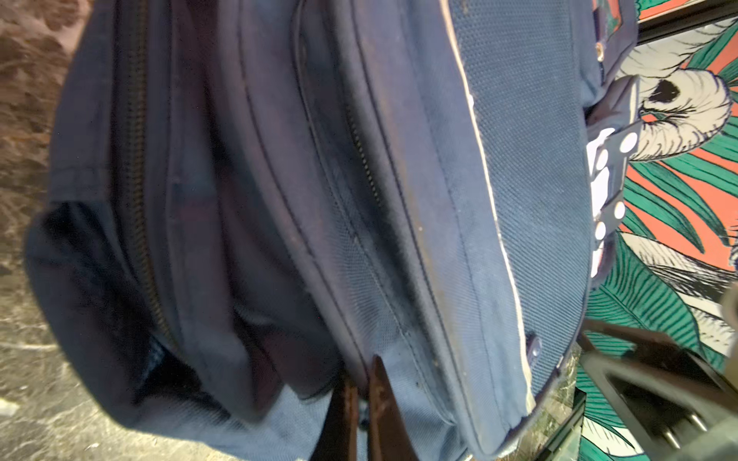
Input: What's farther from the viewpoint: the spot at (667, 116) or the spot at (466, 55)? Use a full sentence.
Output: Of the spot at (667, 116) and the spot at (466, 55), the one with the larger depth is the spot at (667, 116).
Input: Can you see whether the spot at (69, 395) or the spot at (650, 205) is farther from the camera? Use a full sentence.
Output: In this photo, of the spot at (69, 395) and the spot at (650, 205), the more distant one is the spot at (650, 205).
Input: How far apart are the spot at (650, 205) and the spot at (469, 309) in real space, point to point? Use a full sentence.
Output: The distance of the spot at (650, 205) from the spot at (469, 309) is about 69.4 centimeters.
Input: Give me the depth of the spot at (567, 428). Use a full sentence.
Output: Measured from the camera, the spot at (567, 428) is 54.5 centimeters away.
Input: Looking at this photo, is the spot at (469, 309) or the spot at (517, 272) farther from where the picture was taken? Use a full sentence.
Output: Comparing the spot at (469, 309) with the spot at (517, 272), the object at greater depth is the spot at (517, 272).
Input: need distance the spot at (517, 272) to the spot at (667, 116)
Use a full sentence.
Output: Measured point to point, the spot at (517, 272) and the spot at (667, 116) are 67.8 centimeters apart.
